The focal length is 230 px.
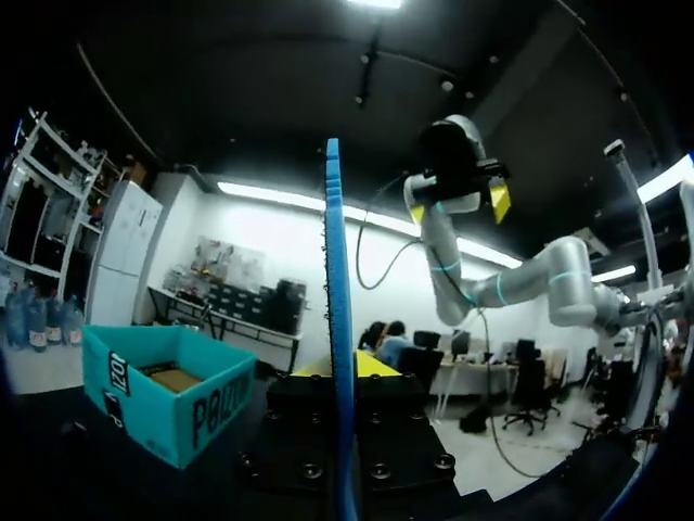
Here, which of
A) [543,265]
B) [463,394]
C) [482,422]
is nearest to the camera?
[543,265]

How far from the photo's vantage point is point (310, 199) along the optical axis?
9.513ft

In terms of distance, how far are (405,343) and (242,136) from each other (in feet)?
11.605

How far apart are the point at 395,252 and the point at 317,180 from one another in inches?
62.35

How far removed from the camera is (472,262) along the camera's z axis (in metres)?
3.543

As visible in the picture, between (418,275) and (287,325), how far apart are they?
202.9 cm

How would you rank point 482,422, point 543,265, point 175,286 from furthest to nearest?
point 175,286 > point 482,422 > point 543,265

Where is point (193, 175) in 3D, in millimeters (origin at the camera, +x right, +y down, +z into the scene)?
(-2489, -1469, 2875)

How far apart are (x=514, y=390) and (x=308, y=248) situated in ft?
13.174

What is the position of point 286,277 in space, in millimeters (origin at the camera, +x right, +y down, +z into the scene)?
(-858, 155, 3152)

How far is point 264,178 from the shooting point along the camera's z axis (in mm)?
3114

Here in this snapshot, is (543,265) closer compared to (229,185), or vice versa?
(543,265)

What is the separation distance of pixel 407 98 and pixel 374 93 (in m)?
0.345

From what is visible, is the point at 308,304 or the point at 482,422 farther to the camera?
the point at 308,304

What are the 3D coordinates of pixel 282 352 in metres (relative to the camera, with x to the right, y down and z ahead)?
(-0.891, 1.173, 2.891)

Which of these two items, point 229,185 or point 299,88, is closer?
point 299,88

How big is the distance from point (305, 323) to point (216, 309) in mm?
1211

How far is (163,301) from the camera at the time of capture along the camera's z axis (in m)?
2.751

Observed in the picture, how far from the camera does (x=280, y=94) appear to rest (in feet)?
6.723

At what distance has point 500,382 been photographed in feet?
9.920

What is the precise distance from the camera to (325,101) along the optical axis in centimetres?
212.1

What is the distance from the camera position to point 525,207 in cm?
283.6

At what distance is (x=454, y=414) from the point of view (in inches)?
94.41
